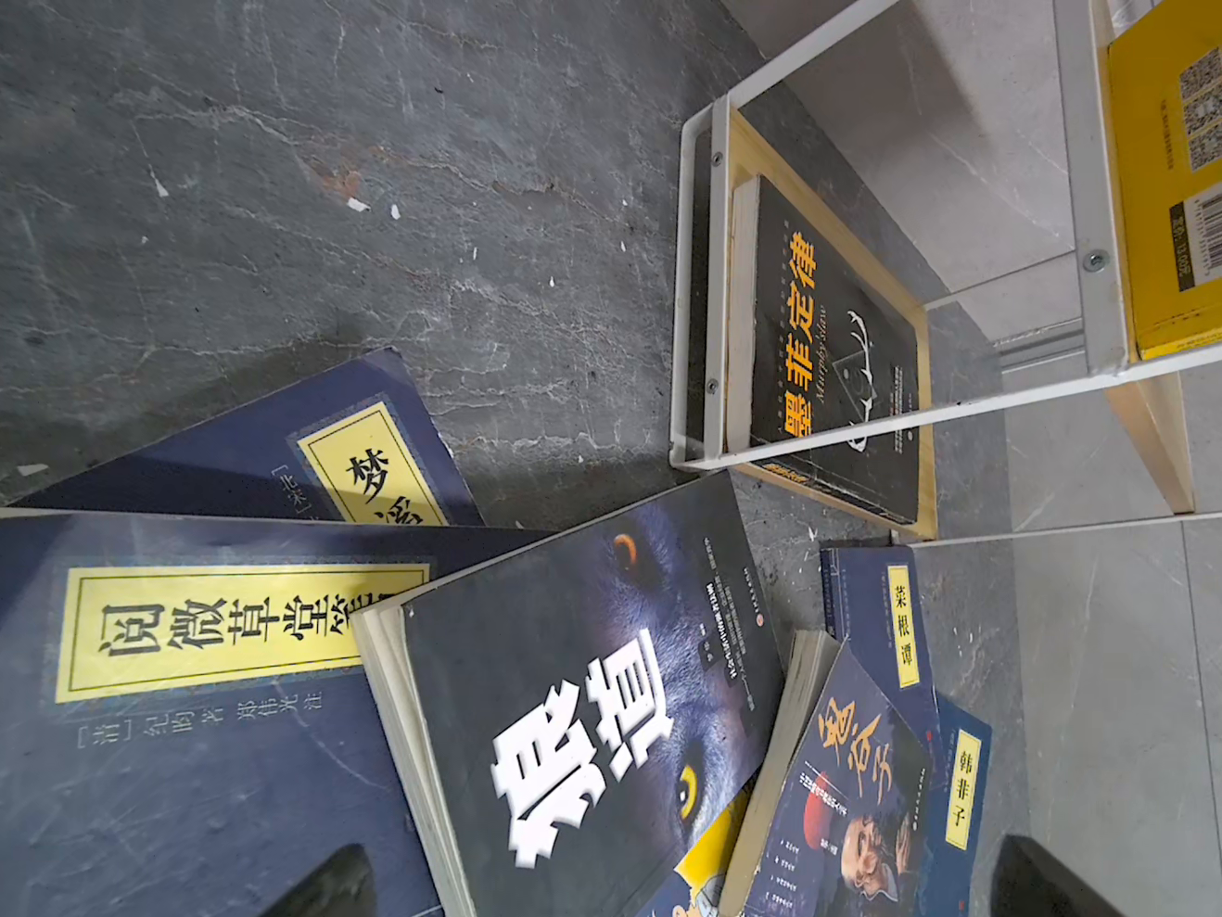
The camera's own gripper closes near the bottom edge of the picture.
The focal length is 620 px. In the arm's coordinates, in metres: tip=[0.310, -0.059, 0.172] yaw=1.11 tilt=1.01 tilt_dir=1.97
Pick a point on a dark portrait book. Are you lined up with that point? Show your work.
Dark portrait book: at (573, 674)
Spot straight below the gripper: (341, 789)
Gap right in the picture ~ 0.071 m
Gap up in the picture ~ 0.032 m
Picture right, in the arm's axes = (cos(yaw), sin(yaw)) = (cos(1.11), sin(1.11)) = (0.445, 0.896)
Picture up, in the arm's axes = (-sin(yaw), cos(yaw)) = (-0.896, 0.445)
Move = gap right * picture right + gap up * picture up = 0.071 * (0.445, 0.896) + 0.032 * (-0.896, 0.445) = (0.003, 0.078) m
New position = tip + move = (0.310, -0.059) + (0.003, 0.078) = (0.313, 0.019) m
Distance to move = sqrt(0.003**2 + 0.078**2) = 0.078 m
Lined up (within 0.02 m)? 0.078 >= 0.02, so no
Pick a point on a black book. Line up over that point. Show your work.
Black book: at (821, 350)
Spot straight below the gripper: (341, 789)
Gap right in the picture ~ 0.231 m
Gap up in the picture ~ 0.213 m
Picture right, in the arm's axes = (cos(yaw), sin(yaw)) = (cos(1.11), sin(1.11)) = (0.445, 0.896)
Picture up, in the arm's axes = (-sin(yaw), cos(yaw)) = (-0.896, 0.445)
Move = gap right * picture right + gap up * picture up = 0.231 * (0.445, 0.896) + 0.213 * (-0.896, 0.445) = (-0.088, 0.302) m
New position = tip + move = (0.310, -0.059) + (-0.088, 0.302) = (0.222, 0.243) m
Distance to move = sqrt((-0.088)**2 + 0.302**2) = 0.315 m
Lined up before moving (within 0.02 m)? 0.315 >= 0.02, so no
